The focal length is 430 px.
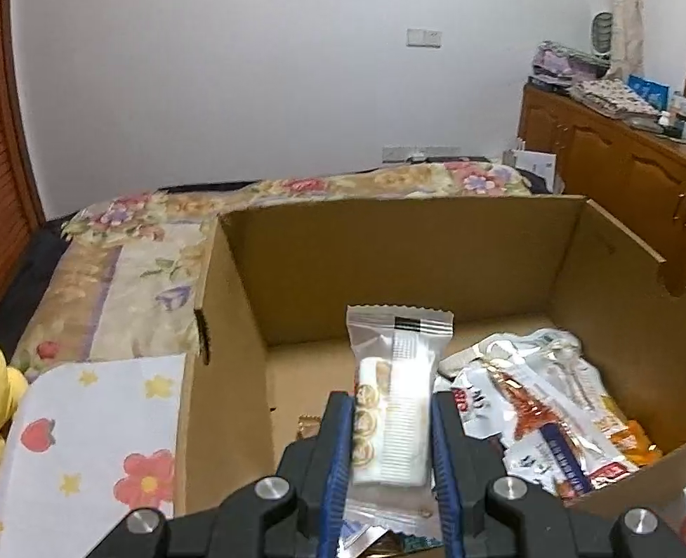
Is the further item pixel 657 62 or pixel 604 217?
pixel 657 62

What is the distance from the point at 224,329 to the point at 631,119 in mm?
1798

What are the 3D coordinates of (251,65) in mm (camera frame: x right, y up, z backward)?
(-429, 949, -1732)

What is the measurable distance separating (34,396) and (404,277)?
34.4 cm

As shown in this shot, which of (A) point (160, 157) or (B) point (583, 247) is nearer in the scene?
(B) point (583, 247)

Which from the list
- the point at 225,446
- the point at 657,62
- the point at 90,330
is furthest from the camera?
the point at 657,62

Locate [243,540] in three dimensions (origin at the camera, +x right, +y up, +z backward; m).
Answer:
(-0.018, -0.044, -0.062)

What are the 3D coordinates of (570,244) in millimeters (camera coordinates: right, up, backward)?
(203, 32, -349)

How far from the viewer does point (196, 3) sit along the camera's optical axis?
59.47 inches

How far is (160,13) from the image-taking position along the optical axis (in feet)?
4.897

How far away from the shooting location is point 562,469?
21.4 cm

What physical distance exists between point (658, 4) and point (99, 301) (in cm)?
241.9

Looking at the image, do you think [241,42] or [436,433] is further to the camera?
[241,42]

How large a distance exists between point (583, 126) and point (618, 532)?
1.992 m

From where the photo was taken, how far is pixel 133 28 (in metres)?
1.495

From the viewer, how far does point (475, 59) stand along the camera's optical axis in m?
1.896

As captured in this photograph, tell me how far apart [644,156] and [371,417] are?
1.694m

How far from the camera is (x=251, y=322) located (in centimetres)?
32.0

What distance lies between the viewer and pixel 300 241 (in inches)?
12.29

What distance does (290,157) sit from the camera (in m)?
2.032

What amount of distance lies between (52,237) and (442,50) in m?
1.822

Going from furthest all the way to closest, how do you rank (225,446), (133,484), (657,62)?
(657,62) → (133,484) → (225,446)

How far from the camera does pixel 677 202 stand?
1.161 m
